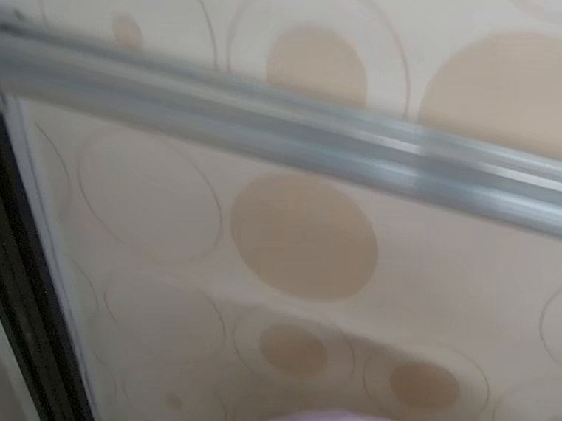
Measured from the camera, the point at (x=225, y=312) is 0.421 metres away.
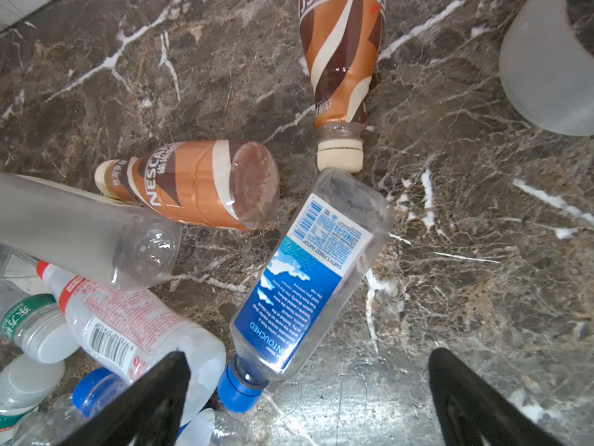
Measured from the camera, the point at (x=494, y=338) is 0.159 metres away.
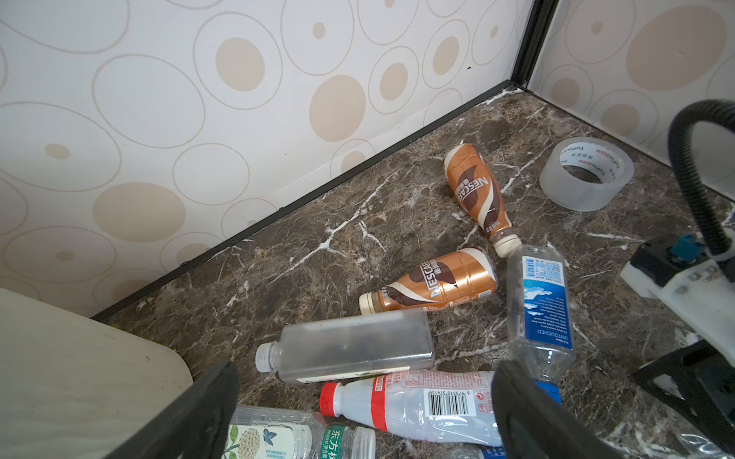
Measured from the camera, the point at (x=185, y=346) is 0.367 metres away.
